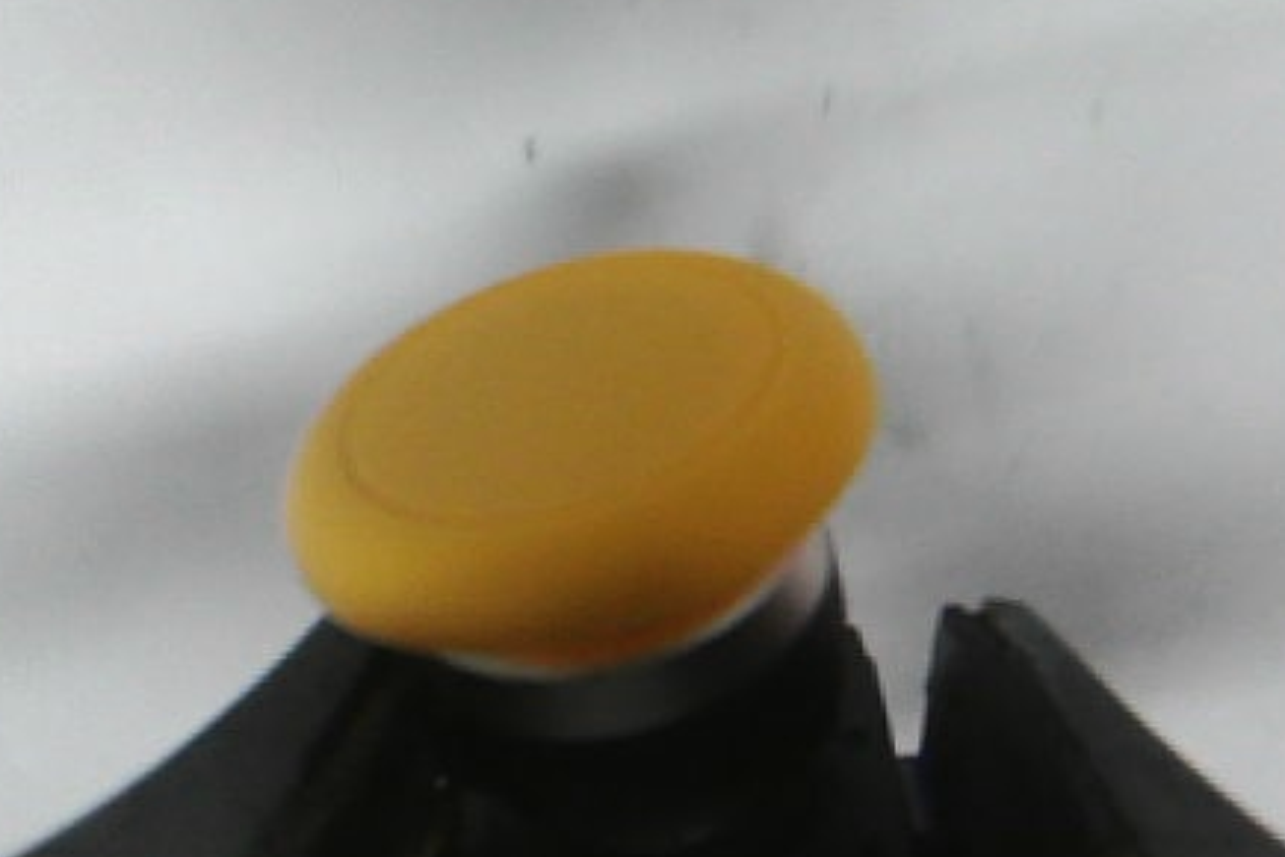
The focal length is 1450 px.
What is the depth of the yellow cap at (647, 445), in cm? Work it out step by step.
Actual span ≈ 4.3 cm
Edges: (297, 551), (871, 378)
Span in the image = √((871 − 297)² + (551 − 378)²) = 600 px
Depth = focal length × actual span / span in the image = 1450 × 4.3 / 600 = 10.4 cm
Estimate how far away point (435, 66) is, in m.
0.152
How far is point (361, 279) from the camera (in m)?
0.157
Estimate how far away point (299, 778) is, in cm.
8.6
